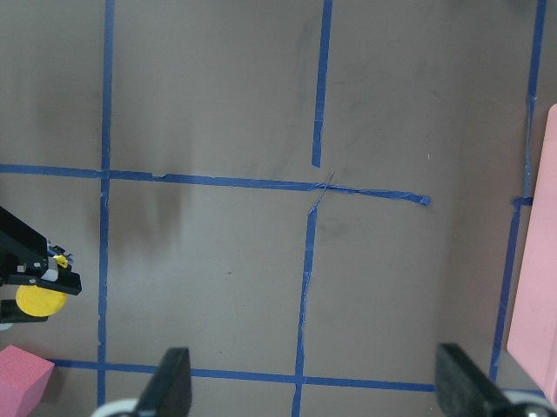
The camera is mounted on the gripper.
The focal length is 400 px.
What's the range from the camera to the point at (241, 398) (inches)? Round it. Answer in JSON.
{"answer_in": 20}
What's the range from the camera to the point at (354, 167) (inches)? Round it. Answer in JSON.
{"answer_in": 18}
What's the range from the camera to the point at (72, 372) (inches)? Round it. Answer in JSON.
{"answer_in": 20}
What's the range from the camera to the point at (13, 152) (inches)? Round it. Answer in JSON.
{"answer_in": 18}
